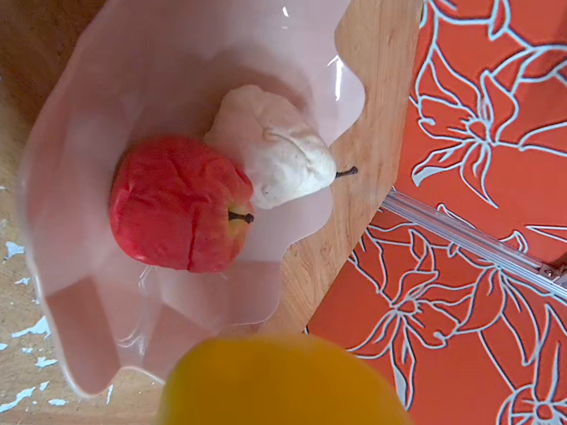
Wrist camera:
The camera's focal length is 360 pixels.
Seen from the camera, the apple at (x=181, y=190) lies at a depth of 0.173 metres.
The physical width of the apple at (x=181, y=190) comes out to 0.074 metres.
